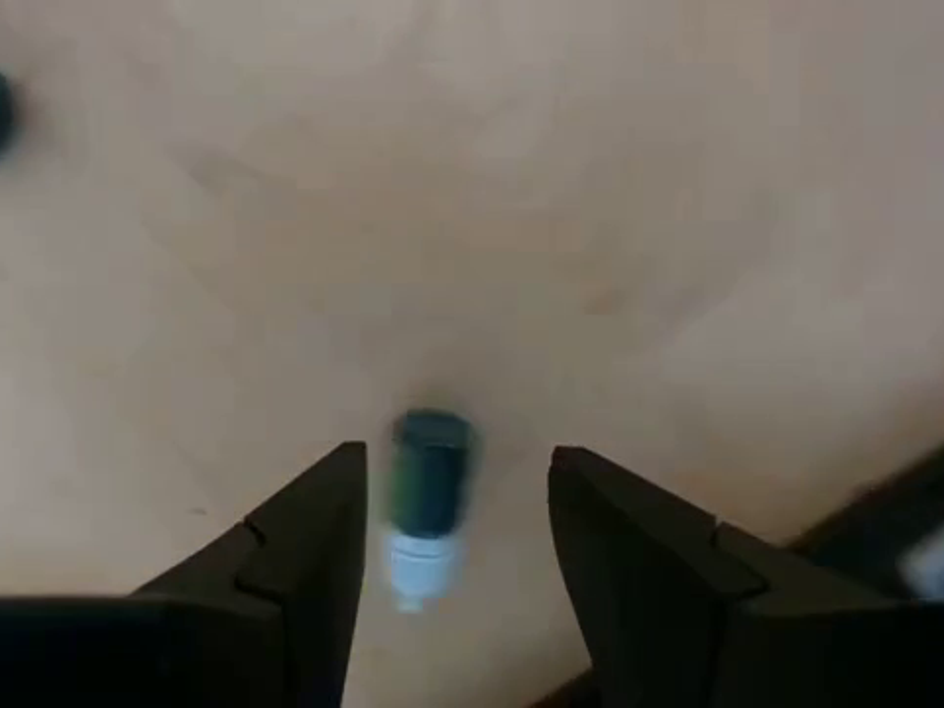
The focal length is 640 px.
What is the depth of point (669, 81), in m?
0.129
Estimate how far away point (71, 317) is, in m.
0.148
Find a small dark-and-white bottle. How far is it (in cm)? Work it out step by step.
Location: (427, 500)
Endpoints: (389, 507), (463, 513)
Apparent span = √((463 − 389)² + (513 − 507)²) = 74 px
Actual span ≈ 1.8 cm
Distance = focal length × actual span / apparent span = 640 × 1.8 / 74 = 15.6 cm
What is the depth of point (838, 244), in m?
0.140
